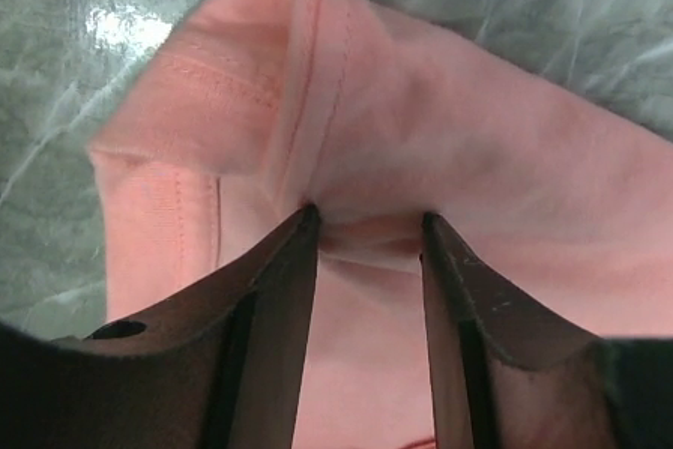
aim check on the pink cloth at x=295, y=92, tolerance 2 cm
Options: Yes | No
No
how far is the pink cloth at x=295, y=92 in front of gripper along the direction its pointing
1.5 cm
